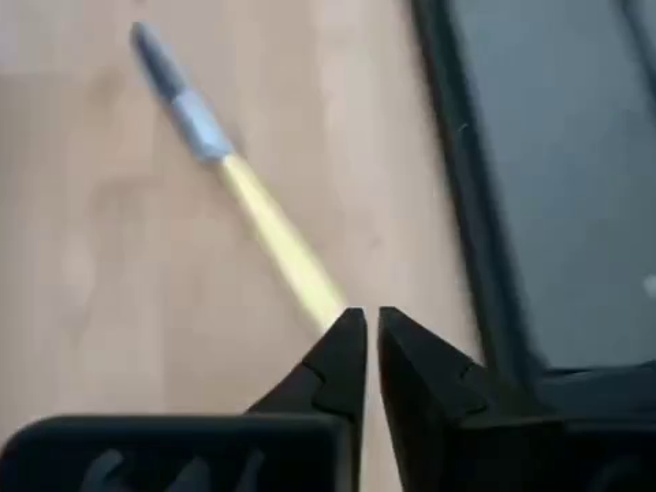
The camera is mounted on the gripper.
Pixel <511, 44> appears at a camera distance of 11.8 in.
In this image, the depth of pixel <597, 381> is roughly 9.1 in.
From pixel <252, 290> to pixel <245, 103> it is 4.5 in.
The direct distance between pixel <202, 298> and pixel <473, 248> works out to 5.7 in.
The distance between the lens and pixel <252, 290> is 9.0 in.
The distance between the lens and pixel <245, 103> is 10.3 in.
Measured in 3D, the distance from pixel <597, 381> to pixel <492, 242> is 3.6 in.
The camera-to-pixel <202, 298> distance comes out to 8.9 in.
